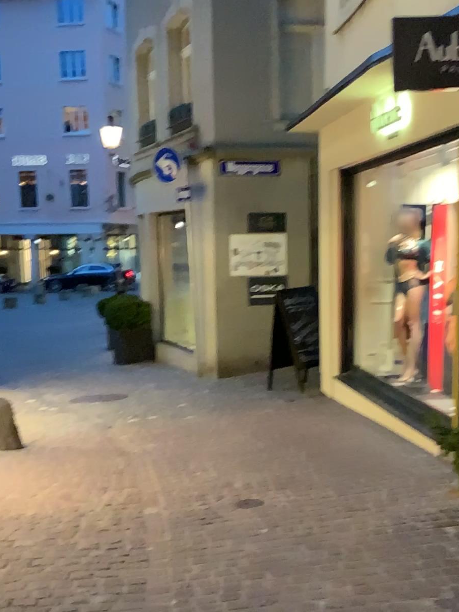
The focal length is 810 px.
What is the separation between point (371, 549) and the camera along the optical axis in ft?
12.7

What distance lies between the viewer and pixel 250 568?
146 inches

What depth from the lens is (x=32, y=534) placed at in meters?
4.31

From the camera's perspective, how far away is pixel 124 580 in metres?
3.62
